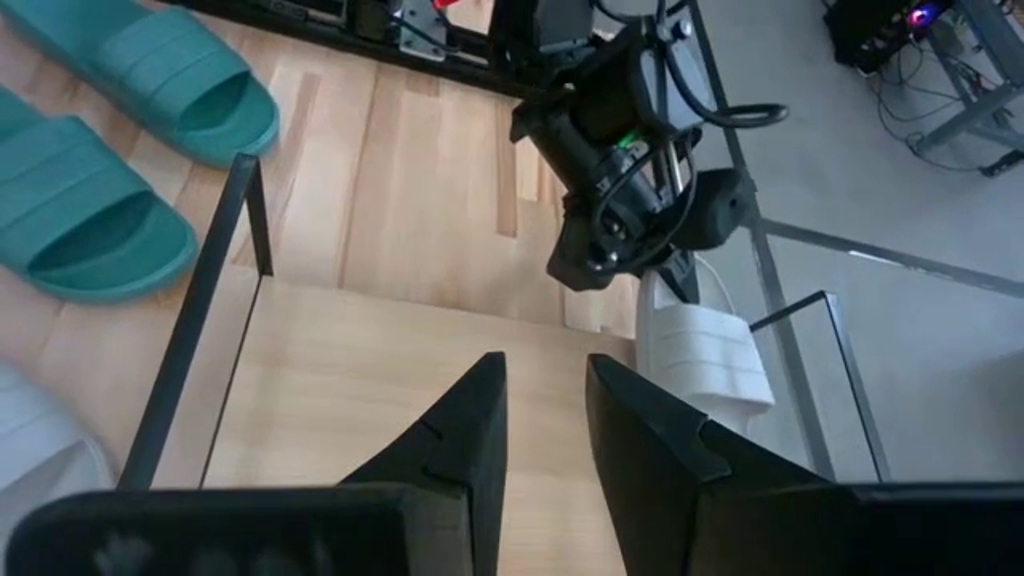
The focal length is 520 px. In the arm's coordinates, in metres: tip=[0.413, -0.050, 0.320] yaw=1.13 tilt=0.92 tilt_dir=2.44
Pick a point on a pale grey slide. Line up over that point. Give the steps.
Pale grey slide: pixel (704, 356)
Going straight down, the gripper lands at: (378, 521)
Error right in the picture ≈ 0.216 m
Error up in the picture ≈ 0.111 m
Picture right, in the arm's axes = (cos(yaw), sin(yaw)) = (cos(1.13), sin(1.13)) = (0.427, 0.904)
Picture up, in the arm's axes = (-sin(yaw), cos(yaw)) = (-0.904, 0.427)
Move = error right × picture right + error up × picture up = 0.216 × (0.427, 0.904) + 0.111 × (-0.904, 0.427) = (-0.008, 0.243) m
Goal = tip + move = (0.413, -0.050) + (-0.008, 0.243) = (0.405, 0.193) m
Length of the move = √((-0.008)² + 0.243²) = 0.243 m
Already lined up (within 0.02 m)? 0.243 ≥ 0.02, so no
